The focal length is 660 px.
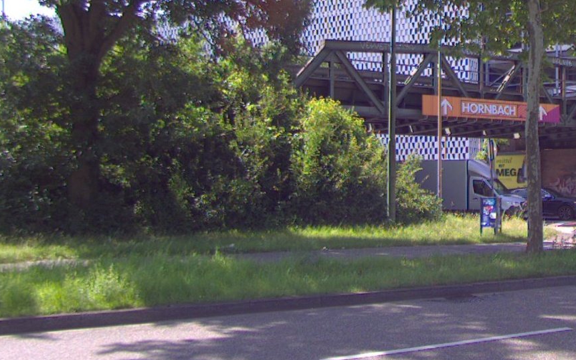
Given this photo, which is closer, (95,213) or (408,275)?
(408,275)

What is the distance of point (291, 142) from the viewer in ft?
76.3

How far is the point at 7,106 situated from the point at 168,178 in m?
4.52

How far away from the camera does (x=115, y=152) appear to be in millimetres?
21330

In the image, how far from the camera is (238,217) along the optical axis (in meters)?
21.3

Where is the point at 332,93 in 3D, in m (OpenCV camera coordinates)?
(2.26, -4.21, 33.43)

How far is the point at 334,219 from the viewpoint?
22030 millimetres

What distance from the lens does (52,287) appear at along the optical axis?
8899 mm

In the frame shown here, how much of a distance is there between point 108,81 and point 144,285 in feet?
41.4

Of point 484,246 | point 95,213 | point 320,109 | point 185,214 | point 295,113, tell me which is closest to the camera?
point 484,246

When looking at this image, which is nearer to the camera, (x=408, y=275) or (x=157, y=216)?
(x=408, y=275)

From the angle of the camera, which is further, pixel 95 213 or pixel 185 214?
pixel 185 214

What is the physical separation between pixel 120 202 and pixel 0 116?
12.3 feet

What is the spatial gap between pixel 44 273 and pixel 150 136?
36.5ft

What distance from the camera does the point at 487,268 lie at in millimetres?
10734

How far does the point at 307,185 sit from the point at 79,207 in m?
6.69

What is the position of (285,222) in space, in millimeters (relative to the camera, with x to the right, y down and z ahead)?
(6, 1277, 21105)

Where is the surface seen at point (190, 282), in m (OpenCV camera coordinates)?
(-1.27, 1.33, 9.39)

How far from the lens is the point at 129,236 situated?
1906cm

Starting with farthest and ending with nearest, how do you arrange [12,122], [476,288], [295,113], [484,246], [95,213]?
[295,113]
[95,213]
[12,122]
[484,246]
[476,288]

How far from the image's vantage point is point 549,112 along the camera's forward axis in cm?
3568

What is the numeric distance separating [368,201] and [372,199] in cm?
15

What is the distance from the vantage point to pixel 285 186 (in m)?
22.8
